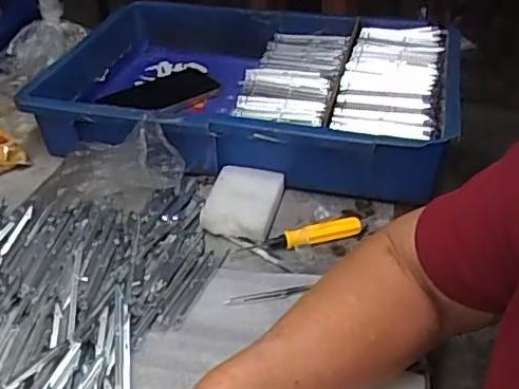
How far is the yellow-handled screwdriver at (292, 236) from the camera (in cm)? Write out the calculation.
Edge pixels: (236, 250), (363, 223)
Actual size across the line of sight ≈ 11.4 cm
Size in the image = √((363 - 236)² + (250 - 223)²) = 130 px
Focal length ≈ 610 px
Distance = focal length · actual size / size in the image = 610 · 11.4 / 130 = 53.5 cm
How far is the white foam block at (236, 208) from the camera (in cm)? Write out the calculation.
Edge pixels: (207, 196), (277, 209)
Actual size across the line of sight ≈ 6.6 cm
Size in the image = √((277 - 207)² + (209 - 196)²) = 71 px
Distance = focal length · actual size / size in the image = 610 · 6.6 / 71 = 56.7 cm
